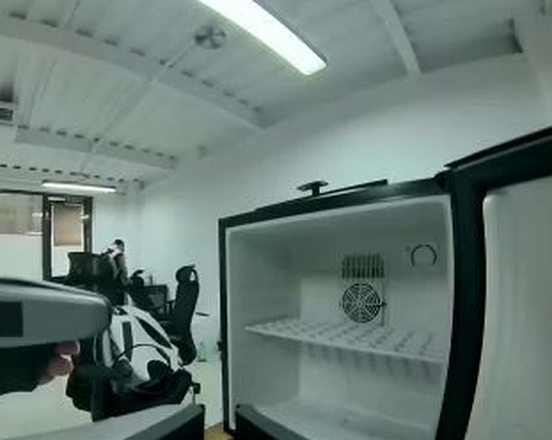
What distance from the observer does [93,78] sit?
2.15m

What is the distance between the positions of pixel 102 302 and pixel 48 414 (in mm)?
2628

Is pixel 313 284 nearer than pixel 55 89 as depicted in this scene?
Yes

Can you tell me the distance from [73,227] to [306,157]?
3.88 m

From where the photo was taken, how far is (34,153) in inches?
116.88

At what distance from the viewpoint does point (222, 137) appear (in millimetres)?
3741

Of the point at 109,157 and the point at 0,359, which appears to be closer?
the point at 0,359

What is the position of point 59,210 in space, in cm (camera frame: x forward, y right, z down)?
(365.7, -359.1, -32.0)

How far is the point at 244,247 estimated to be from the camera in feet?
1.77

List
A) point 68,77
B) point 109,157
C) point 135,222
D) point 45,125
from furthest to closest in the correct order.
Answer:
point 135,222 > point 109,157 > point 45,125 > point 68,77

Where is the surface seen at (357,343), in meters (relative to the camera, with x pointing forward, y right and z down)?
(0.388, 0.133, 0.185)

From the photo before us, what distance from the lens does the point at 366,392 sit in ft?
1.64

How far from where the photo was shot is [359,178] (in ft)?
8.21

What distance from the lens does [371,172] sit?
2.44 meters

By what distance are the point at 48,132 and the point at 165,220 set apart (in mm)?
2246

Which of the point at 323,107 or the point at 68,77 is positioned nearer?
the point at 68,77

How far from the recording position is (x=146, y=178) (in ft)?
14.94

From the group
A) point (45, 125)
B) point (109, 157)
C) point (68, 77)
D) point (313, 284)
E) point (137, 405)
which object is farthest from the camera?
point (109, 157)

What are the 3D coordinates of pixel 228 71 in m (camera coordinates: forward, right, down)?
(2.489, -0.412, -1.444)

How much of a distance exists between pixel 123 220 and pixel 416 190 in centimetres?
480.3

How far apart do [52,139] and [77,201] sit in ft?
4.66

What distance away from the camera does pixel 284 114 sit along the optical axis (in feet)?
10.43

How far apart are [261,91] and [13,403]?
404.9cm
